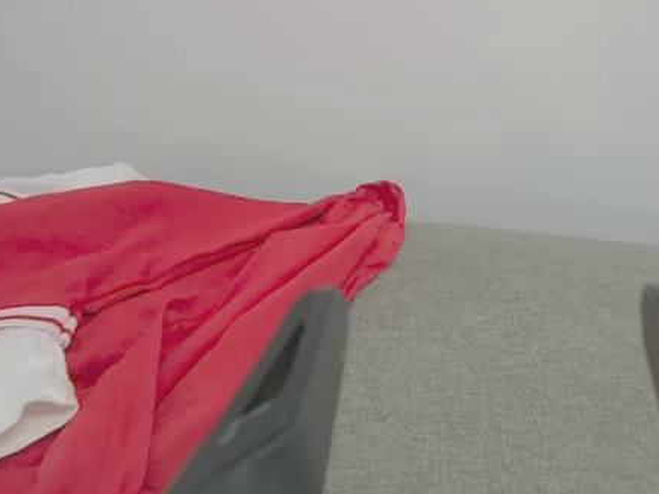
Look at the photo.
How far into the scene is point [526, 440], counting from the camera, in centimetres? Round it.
31
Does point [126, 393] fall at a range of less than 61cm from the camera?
Yes
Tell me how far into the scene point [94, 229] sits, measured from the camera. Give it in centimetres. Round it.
40
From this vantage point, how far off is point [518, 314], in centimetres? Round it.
39
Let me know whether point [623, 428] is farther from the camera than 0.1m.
Yes
